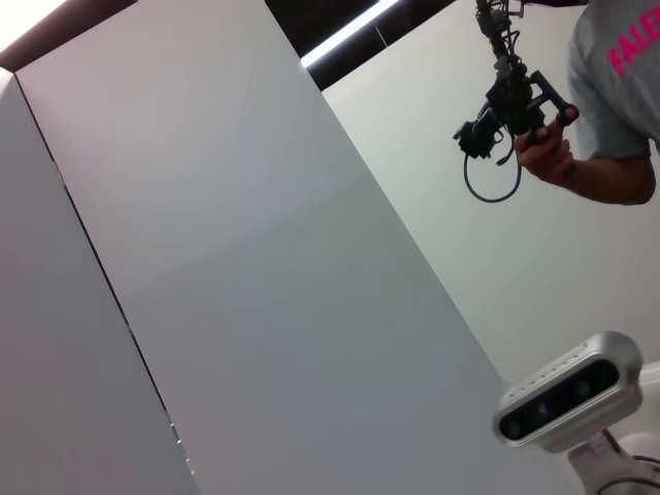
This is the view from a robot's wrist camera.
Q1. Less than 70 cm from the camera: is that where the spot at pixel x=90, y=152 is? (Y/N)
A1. N

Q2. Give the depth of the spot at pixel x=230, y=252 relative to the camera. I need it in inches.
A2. About 35.1 in.

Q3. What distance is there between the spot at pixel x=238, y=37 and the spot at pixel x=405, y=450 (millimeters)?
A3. That's roughly 643 mm.

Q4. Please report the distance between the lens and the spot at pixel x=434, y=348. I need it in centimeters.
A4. Around 82.1 cm.

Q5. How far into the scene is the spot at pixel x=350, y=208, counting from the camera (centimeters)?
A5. Roughly 87.8 cm.

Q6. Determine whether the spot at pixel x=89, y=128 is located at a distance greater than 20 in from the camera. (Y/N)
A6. Y

